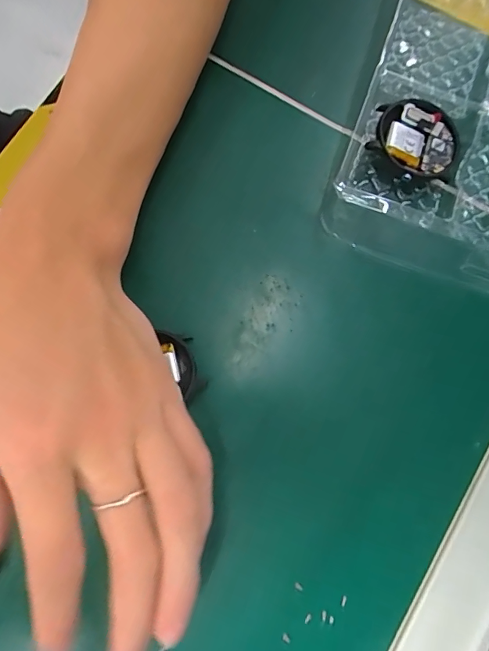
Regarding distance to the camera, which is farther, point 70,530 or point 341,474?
point 341,474

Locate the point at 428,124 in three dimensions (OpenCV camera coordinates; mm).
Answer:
(97, -106, 228)

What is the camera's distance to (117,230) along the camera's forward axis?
0.197 meters

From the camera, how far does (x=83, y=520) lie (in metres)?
0.154

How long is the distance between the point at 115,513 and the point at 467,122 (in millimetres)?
258

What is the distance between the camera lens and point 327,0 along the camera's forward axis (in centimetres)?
34.8

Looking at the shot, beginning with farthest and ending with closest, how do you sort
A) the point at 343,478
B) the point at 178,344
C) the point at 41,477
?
the point at 343,478, the point at 178,344, the point at 41,477

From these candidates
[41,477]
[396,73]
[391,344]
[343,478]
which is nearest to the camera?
[41,477]

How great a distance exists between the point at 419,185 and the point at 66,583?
24.0cm

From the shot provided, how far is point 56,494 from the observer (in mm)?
150

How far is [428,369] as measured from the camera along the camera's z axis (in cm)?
29.1

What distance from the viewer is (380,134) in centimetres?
22.1

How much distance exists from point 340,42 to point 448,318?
304 millimetres

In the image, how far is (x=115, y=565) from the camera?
6.13 inches

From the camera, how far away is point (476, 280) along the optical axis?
0.741ft

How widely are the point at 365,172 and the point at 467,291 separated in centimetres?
8.4

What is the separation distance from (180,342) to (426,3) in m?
0.253

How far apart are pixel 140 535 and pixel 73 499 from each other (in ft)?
0.088

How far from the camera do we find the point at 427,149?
22.5 cm

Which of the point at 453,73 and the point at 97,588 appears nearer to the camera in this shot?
the point at 97,588

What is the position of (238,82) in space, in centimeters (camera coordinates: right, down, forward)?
(-0.3, -14.5, 25.7)

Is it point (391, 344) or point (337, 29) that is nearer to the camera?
point (391, 344)

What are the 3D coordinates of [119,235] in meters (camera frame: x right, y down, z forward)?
(-0.057, -0.041, 0.199)
